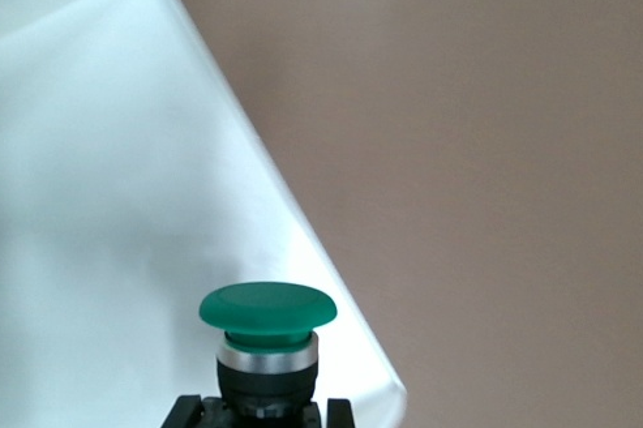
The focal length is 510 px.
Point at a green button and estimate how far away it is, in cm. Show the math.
Location: (266, 311)
Edge pixels: (200, 317), (335, 317)
Apparent size = 335 - 200 = 135 px
Physical size ≈ 3.8 cm
Distance = focal length · physical size / apparent size = 510 · 3.8 / 135 = 14.4 cm
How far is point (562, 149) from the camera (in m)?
0.360
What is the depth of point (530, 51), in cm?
35.9
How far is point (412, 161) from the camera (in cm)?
34.6
